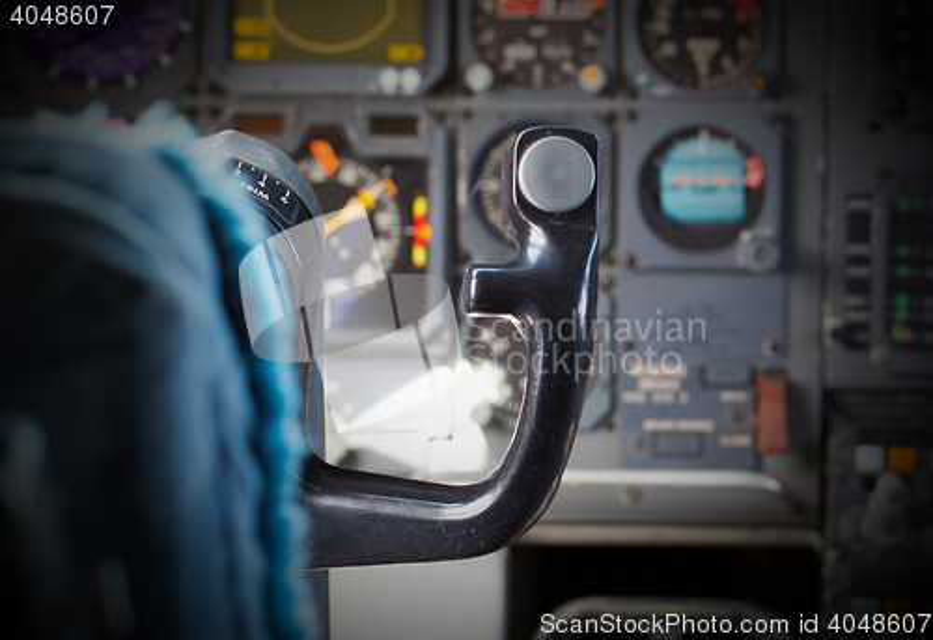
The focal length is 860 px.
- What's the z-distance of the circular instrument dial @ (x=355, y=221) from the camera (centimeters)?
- 49.8 cm
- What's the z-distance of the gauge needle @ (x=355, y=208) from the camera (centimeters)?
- 50.1 cm
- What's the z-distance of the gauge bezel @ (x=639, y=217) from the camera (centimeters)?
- 50.6 cm
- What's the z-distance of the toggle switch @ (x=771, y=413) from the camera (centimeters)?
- 48.8 cm
